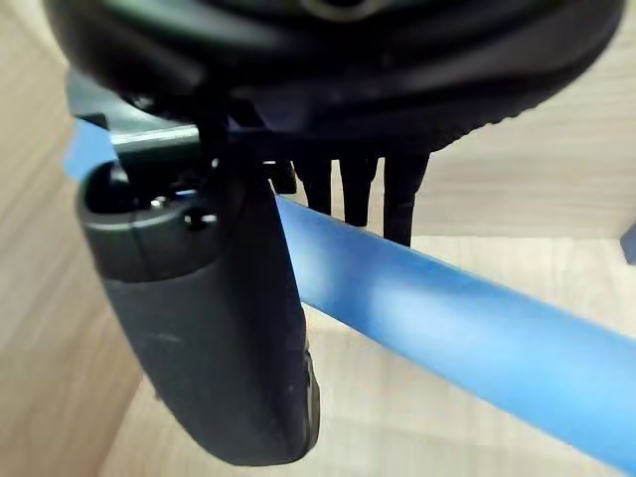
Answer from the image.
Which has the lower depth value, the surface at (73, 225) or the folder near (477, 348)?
Looks like the folder near (477, 348).
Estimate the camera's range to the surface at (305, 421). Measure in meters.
0.082 m.
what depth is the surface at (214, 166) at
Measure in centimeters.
Somewhere near 5.3 cm.
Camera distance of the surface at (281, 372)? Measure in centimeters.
It's about 7.0 cm away.
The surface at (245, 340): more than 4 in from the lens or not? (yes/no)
No.
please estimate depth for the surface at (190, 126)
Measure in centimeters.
The camera is 4.7 cm from the surface at (190, 126).
